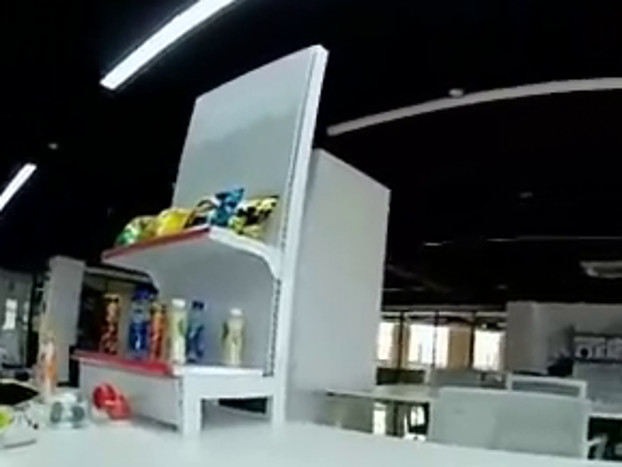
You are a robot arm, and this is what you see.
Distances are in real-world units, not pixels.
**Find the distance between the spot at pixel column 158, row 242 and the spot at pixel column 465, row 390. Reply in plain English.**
It's about 3 ft.

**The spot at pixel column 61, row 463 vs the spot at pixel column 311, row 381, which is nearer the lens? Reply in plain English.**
The spot at pixel column 61, row 463 sits closer.

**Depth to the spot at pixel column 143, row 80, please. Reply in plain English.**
11 ft.

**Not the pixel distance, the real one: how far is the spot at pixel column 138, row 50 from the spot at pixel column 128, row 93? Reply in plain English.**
I get 3 ft.

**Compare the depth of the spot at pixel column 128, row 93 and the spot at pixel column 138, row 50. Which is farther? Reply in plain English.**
The spot at pixel column 128, row 93, it's more distant.

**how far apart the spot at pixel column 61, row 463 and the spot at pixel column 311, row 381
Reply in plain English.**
About 8 ft apart.

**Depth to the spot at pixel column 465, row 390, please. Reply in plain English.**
Maybe 4 ft.

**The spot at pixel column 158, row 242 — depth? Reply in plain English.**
4 ft.

